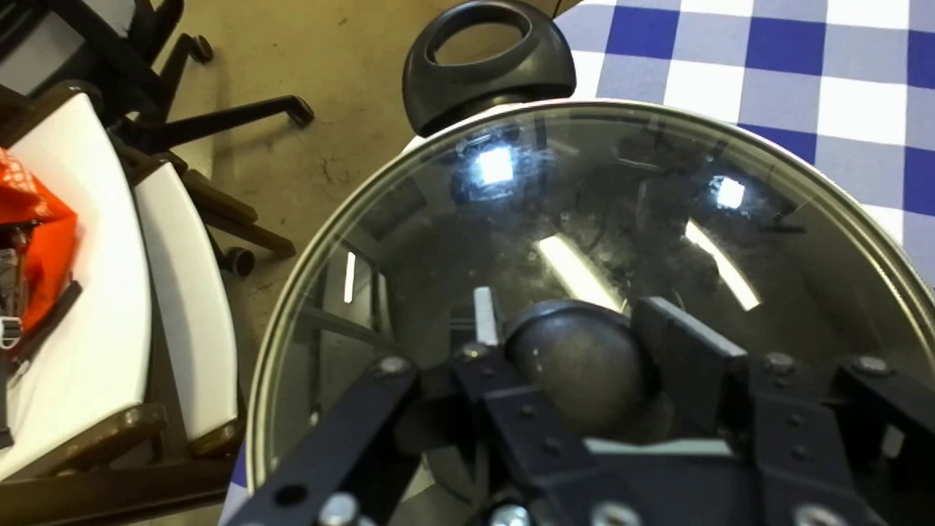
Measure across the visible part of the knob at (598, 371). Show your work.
Actual size ≈ 4.2 cm
Endpoints: (534, 306), (641, 415)
Size in pixels = √((641 - 534)² + (415 - 306)²) = 153 px
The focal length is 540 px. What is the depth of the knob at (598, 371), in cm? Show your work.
Distance from the camera = focal length × actual size / size in pixels = 540 × 4.2 / 153 = 14.8 cm
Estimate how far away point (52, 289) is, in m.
0.552
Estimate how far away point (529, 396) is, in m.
0.102
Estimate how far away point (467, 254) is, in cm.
21.9
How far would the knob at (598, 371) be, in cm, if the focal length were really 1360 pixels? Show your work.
Distance from the camera = focal length × actual size / size in pixels = 1360 × 4.2 / 153 = 37.3 cm
